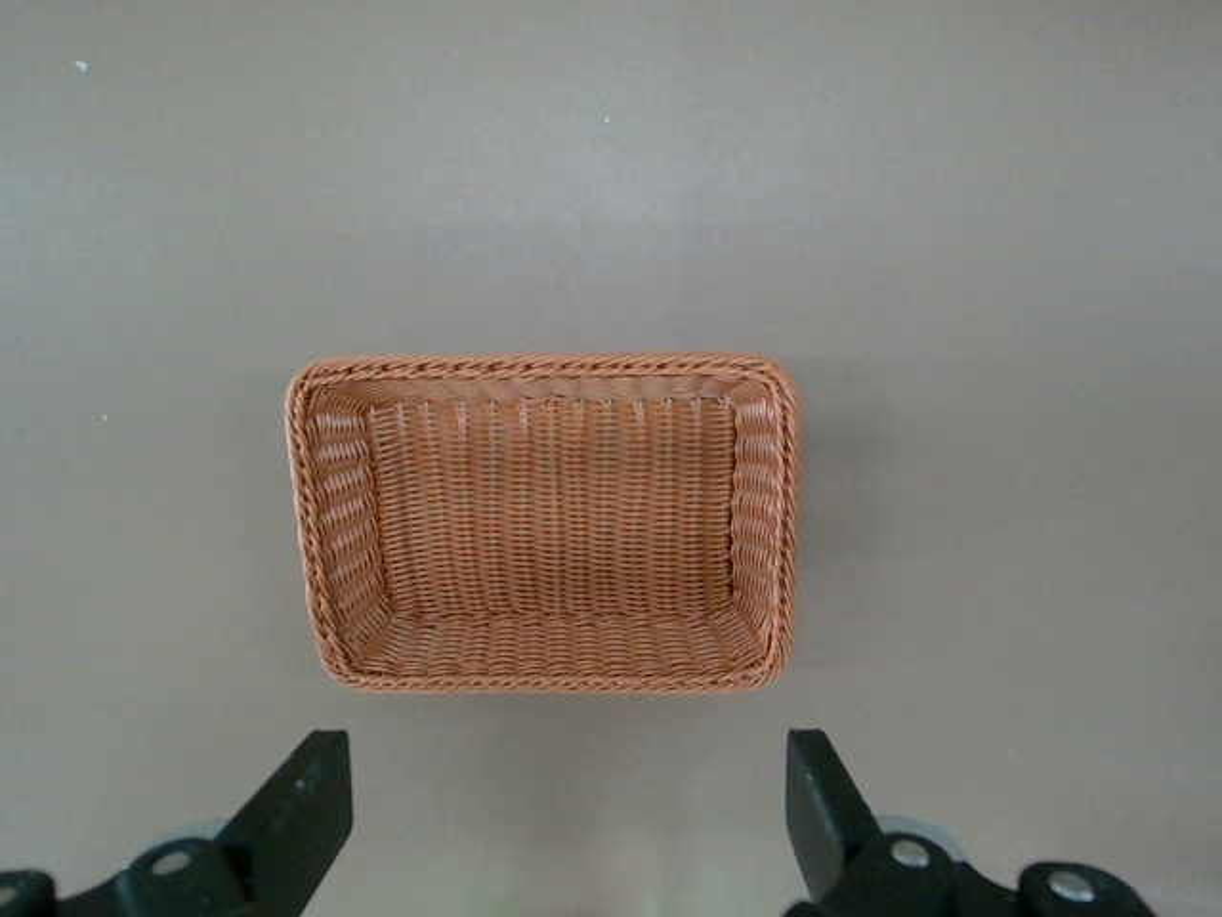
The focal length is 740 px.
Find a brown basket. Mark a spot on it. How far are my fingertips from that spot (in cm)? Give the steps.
Where the fingertips would meet: at (570, 746), depth ≈ 16.4 cm
Brown basket: at (524, 524), depth ≈ 56.3 cm
Forward = object depth - fingertip depth = 56.3 - 16.4 = 39.9 cm
Right of the fingertips ≈ -6.0 cm
Down from the fingertips ≈ -1.9 cm
Straight-line distance = sqrt(forward^2 + right^2 + down^2) = sqrt(39.9^2 + (-6.0)^2 + (-1.9)^2) = 40.4 cm
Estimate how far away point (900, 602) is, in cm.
57.4
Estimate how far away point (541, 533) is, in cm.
56.5
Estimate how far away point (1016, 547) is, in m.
0.56
